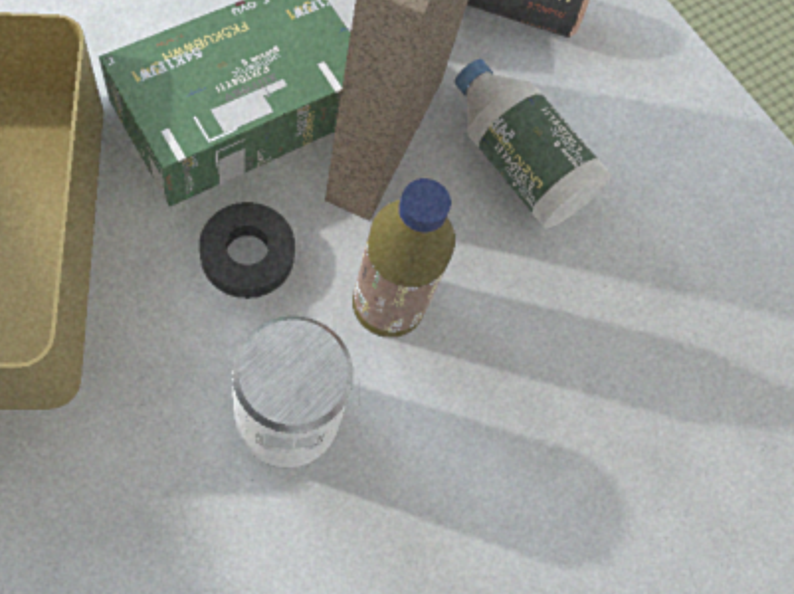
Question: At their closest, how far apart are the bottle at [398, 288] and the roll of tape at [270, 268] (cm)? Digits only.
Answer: 5.0

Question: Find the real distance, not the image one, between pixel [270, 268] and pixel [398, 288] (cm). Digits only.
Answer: 12.3

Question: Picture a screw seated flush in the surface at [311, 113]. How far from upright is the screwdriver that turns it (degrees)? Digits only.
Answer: 89

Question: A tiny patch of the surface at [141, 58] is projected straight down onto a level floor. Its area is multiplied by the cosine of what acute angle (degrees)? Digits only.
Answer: 0

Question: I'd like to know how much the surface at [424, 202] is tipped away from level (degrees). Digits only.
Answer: 0

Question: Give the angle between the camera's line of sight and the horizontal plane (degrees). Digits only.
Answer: 67

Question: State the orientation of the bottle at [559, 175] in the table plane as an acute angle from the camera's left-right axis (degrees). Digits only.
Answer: 54

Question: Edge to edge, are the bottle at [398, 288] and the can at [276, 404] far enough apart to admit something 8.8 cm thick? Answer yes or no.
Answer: No.

